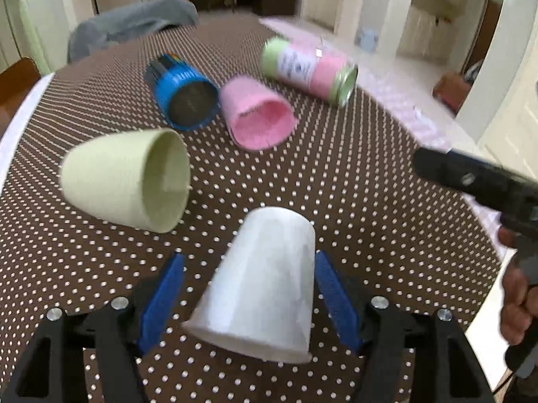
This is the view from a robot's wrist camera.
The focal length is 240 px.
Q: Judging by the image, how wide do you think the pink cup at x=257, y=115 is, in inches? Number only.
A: 2.4
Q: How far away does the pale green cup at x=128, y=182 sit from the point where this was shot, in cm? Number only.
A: 13.7
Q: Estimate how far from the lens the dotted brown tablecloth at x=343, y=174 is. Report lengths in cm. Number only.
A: 23.6
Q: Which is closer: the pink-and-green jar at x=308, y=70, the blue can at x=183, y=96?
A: blue can
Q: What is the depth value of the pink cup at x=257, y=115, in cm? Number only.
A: 24.4
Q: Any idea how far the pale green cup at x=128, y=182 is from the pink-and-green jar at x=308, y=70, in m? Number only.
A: 0.260
